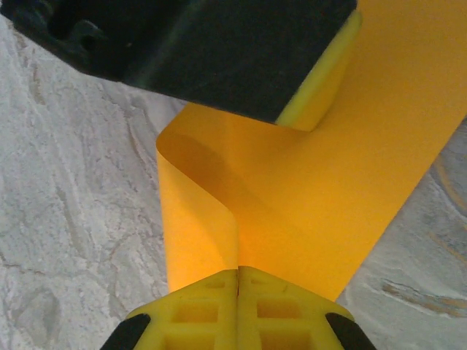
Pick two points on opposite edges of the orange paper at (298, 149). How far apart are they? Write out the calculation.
Physical span: about 11.4 cm
Edge pixels: (157, 149), (440, 149)
Span in pixels = 440 - 157 = 283 px
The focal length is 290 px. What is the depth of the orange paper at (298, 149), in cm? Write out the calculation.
Depth = focal length * physical span / span in pixels = 290 * 11.4 / 283 = 11.7 cm
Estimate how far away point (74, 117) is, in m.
0.168
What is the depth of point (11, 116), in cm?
19.3
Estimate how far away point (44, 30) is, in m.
0.052
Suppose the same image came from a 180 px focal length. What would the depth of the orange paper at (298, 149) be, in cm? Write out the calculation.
Depth = focal length * physical span / span in pixels = 180 * 11.4 / 283 = 7.3 cm
